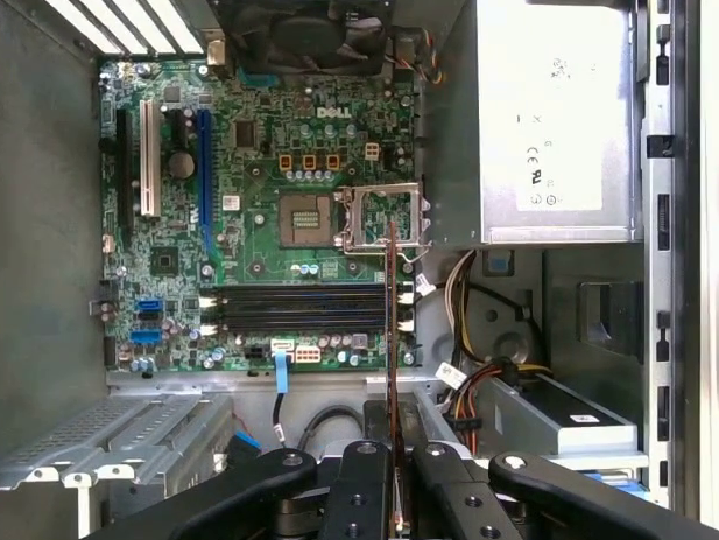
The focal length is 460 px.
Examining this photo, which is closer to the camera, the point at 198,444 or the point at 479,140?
the point at 479,140

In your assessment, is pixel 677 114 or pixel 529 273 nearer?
pixel 677 114

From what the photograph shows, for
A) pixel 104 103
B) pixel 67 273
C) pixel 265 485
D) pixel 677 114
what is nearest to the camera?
pixel 265 485

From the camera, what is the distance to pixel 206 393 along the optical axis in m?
0.366

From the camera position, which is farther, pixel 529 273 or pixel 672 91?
pixel 529 273

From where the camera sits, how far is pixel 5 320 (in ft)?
0.834

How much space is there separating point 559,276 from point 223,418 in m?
0.277

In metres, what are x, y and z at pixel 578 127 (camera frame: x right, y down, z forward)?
(0.108, -0.070, 0.225)

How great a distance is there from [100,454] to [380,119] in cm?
29.1

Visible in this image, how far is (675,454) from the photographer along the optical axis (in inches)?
8.63

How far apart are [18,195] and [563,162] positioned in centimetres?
30.4

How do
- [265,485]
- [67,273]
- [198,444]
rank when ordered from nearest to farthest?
[265,485] → [198,444] → [67,273]

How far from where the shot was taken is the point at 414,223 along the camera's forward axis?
34.0 centimetres

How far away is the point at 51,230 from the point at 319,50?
208 millimetres

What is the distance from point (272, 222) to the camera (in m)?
0.360

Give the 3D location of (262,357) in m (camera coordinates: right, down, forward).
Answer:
(-0.075, 0.068, 0.358)

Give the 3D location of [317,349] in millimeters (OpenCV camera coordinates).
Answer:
(-32, 61, 352)

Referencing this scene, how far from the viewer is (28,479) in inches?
8.52

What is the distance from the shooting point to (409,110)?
0.362 metres

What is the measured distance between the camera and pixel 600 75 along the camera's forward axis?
22.5 centimetres

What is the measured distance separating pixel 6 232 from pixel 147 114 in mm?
134

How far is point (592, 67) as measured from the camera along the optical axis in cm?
22.5

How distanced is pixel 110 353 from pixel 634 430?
35.1 cm
